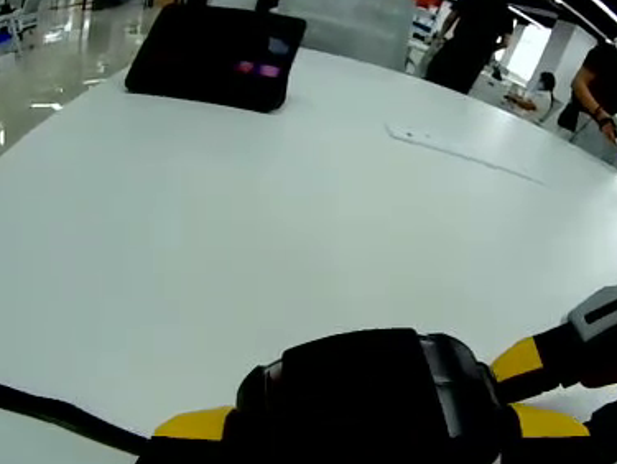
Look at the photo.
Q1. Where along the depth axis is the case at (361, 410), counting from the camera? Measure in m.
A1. 0.074 m.

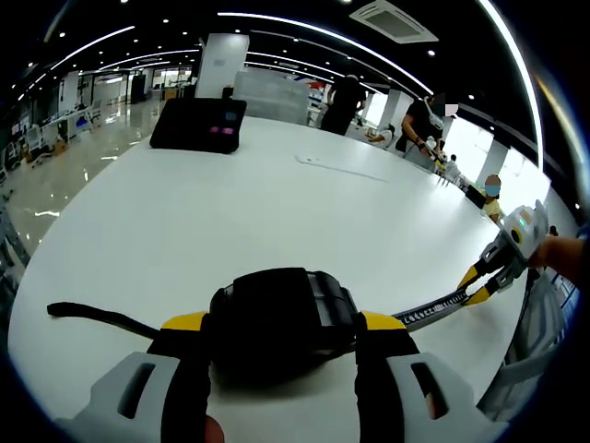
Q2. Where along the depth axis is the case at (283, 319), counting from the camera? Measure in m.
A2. 0.074 m.

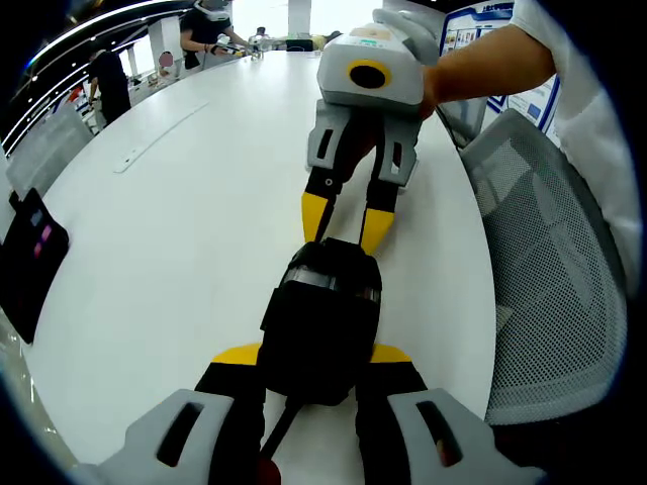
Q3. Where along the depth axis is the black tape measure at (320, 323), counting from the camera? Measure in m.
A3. 0.076 m.

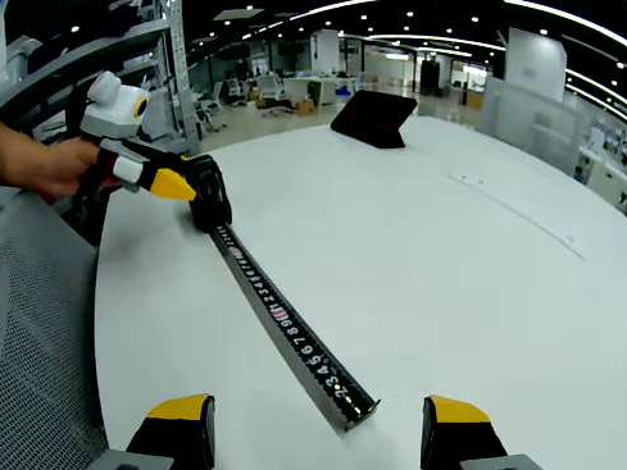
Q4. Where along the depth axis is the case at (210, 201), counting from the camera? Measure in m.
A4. 0.310 m.

